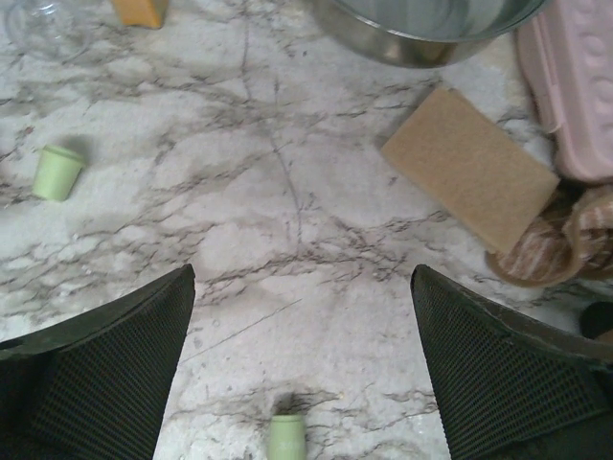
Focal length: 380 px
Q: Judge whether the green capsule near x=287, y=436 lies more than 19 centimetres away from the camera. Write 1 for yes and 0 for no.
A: 1
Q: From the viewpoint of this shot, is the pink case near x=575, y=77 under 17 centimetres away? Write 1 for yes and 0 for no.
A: 0
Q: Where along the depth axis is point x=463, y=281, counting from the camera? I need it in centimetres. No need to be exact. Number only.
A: 35
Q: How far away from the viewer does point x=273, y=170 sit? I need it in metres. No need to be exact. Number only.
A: 0.36
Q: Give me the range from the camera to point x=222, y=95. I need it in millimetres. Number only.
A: 370
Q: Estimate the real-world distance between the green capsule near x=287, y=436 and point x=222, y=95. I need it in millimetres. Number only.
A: 310
